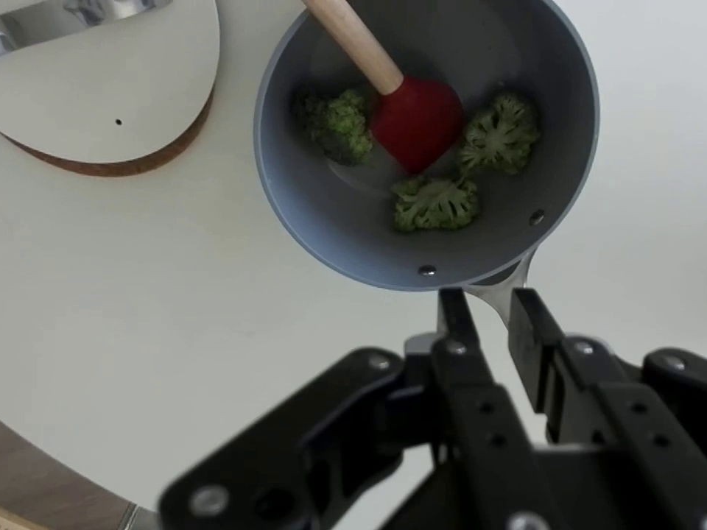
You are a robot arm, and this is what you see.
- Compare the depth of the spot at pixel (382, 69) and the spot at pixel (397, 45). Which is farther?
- the spot at pixel (397, 45)
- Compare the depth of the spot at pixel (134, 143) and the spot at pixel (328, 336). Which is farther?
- the spot at pixel (328, 336)
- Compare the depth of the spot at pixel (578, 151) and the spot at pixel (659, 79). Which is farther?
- the spot at pixel (659, 79)
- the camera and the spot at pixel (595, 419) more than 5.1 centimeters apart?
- yes
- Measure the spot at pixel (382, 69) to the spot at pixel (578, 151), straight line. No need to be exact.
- approx. 13 centimeters
